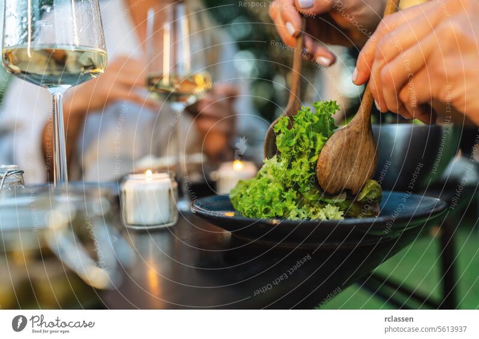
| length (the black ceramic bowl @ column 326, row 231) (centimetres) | 23.2 |
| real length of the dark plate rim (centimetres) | 23.9 |
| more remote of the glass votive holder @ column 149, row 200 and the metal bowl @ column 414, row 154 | metal bowl |
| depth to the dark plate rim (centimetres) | 56.4 |
